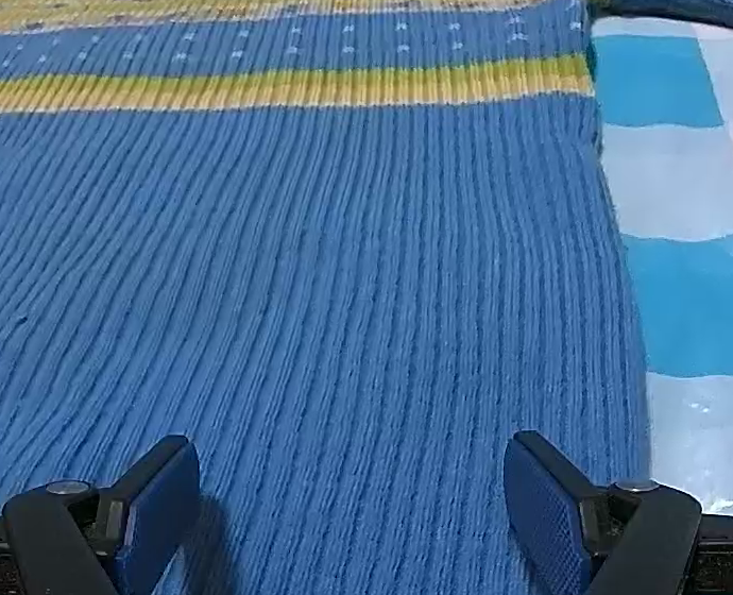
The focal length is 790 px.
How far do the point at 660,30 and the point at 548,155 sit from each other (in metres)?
0.11

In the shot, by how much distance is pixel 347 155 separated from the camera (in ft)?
0.83

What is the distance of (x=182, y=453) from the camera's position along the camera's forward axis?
12.6 cm

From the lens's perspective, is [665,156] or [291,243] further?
[665,156]

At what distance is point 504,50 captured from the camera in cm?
28.2

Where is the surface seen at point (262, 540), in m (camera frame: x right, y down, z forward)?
(-0.022, 0.052, 0.163)

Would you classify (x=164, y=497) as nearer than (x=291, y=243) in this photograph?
Yes

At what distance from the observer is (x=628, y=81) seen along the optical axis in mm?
278

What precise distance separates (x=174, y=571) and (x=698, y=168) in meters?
0.20

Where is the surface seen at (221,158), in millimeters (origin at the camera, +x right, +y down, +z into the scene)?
(-48, -46, 257)

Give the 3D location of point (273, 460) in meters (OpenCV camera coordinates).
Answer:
(-0.021, 0.037, 0.177)

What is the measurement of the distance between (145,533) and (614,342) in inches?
5.12

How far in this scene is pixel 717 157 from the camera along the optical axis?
247 millimetres

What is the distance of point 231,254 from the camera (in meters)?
0.22

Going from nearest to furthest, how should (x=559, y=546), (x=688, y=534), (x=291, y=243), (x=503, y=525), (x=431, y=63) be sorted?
(x=688, y=534), (x=559, y=546), (x=503, y=525), (x=291, y=243), (x=431, y=63)

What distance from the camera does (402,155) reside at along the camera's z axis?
0.25 meters

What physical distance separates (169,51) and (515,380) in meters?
0.20

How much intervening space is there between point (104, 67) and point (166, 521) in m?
0.24

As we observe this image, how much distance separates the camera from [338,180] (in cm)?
24.4

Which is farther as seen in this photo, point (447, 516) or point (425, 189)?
point (425, 189)

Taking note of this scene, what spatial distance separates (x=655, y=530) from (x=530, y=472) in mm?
40

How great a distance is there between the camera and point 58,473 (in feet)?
0.57

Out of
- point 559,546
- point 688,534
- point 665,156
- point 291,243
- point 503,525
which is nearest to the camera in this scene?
point 688,534
